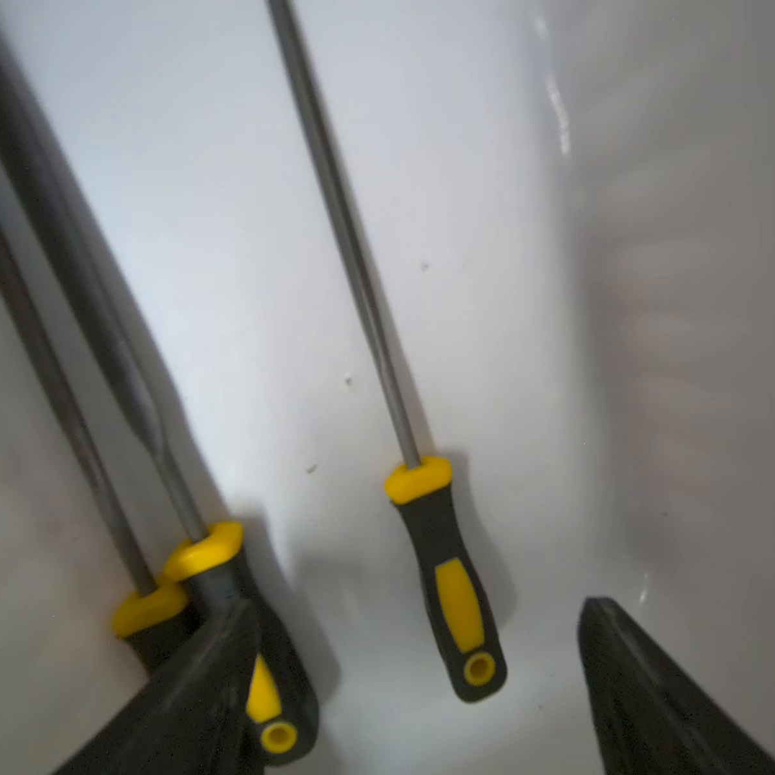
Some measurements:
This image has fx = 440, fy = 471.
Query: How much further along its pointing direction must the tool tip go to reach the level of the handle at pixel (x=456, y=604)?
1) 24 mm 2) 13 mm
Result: 2
